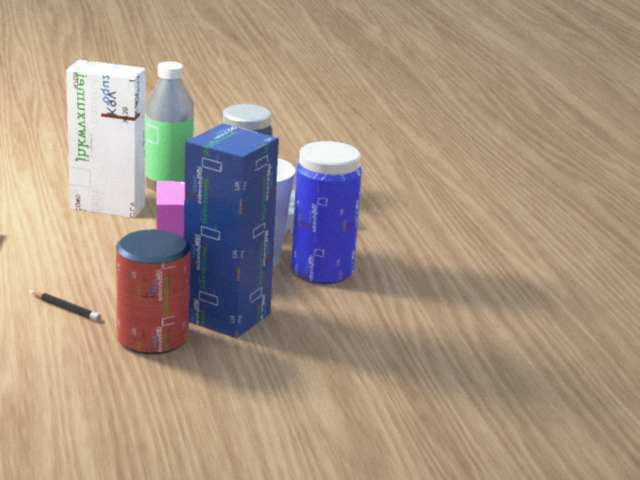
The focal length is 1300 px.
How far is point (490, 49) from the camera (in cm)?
237.1
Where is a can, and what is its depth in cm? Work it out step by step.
Position in the image: (152, 291)
Edge pixels: (153, 229), (153, 354)
Apparent size = 354 - 229 = 125 px
Actual size ≈ 12.7 cm
Distance = focal length × actual size / apparent size = 1300 × 12.7 / 125 = 132.1 cm
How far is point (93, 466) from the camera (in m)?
1.145
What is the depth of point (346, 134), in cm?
193.0
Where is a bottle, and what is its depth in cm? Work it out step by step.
Position in the image: (168, 127)
Edge pixels: (146, 127), (193, 127)
Apparent size = 193 - 146 = 47 px
Actual size ≈ 6.0 cm
Distance = focal length × actual size / apparent size = 1300 × 6.0 / 47 = 166.0 cm
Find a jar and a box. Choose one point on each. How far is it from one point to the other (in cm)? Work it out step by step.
Jar: at (326, 212), depth ≈ 144.2 cm
Box: at (106, 138), depth ≈ 158.1 cm
Offset in the image plane ≈ 28.2 cm
Depth offset = 158.1 - 144.2 = 13.9 cm
Straight-line distance = √(offset in the image plane² + depth offset²) = √(28.2² + 13.9²) = 31.4 cm
